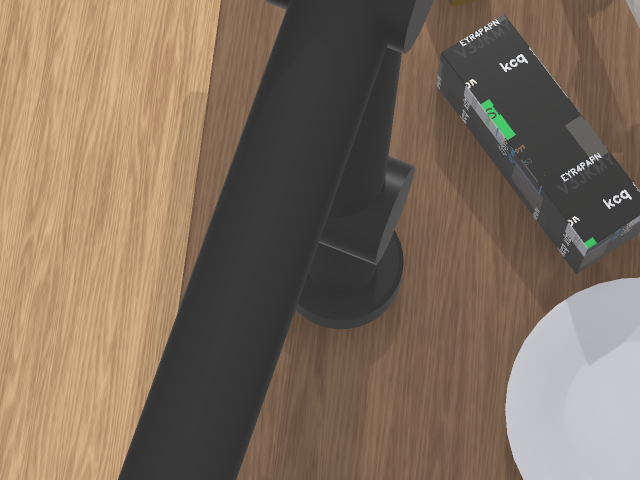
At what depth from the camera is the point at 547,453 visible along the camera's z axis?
1387 millimetres

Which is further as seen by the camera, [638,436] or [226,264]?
[638,436]

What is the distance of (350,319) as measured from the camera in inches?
55.28

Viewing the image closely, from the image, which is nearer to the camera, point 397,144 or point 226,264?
point 226,264

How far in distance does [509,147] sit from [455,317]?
15.0 centimetres

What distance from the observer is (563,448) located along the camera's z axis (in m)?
1.394

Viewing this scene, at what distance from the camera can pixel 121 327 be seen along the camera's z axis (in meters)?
2.114

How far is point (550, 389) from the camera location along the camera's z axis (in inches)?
55.37

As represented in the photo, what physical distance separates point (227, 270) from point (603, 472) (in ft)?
1.899

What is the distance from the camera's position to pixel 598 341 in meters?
1.421

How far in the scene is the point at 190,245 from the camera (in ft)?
4.786

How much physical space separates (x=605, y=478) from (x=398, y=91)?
38.1 cm

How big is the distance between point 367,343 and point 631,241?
0.796ft

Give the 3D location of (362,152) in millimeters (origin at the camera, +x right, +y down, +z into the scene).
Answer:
(28, -58, 1138)

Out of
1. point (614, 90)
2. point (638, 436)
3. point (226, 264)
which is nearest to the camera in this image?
point (226, 264)

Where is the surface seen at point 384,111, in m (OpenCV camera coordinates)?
(0.041, -0.083, 1.100)

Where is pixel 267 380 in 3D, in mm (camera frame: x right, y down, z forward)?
(-28, 76, 925)

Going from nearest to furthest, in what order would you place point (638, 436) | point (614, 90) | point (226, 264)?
1. point (226, 264)
2. point (638, 436)
3. point (614, 90)

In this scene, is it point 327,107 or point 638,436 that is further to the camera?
point 638,436

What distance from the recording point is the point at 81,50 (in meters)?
2.234

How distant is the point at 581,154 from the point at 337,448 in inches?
12.37

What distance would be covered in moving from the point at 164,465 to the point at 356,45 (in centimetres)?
25.0

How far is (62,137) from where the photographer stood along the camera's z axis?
2.195 m
